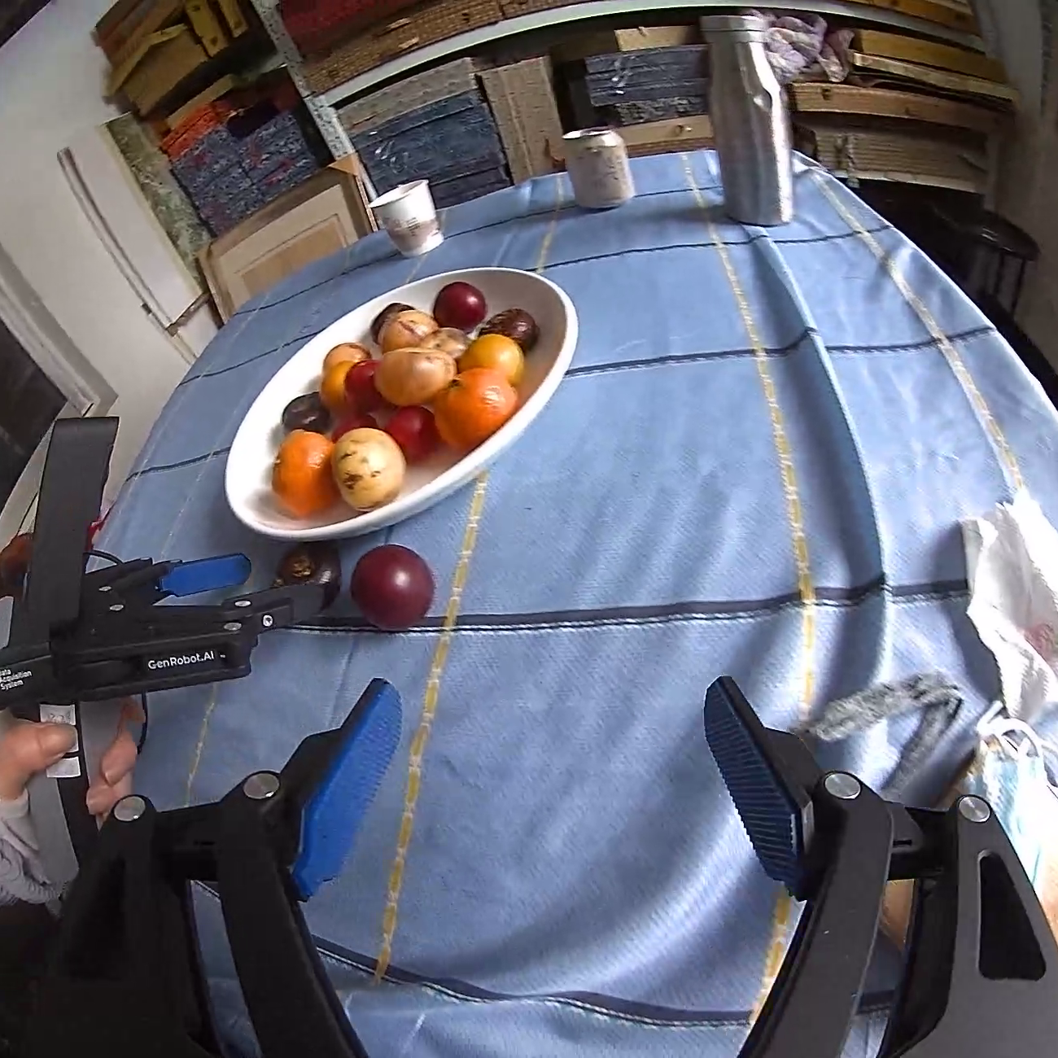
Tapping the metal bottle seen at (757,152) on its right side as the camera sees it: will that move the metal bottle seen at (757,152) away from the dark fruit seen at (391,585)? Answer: No
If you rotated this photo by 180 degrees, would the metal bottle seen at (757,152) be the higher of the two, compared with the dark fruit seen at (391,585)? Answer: No
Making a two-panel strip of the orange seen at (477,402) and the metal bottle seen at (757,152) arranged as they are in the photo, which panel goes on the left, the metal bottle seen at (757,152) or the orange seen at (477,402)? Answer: The orange
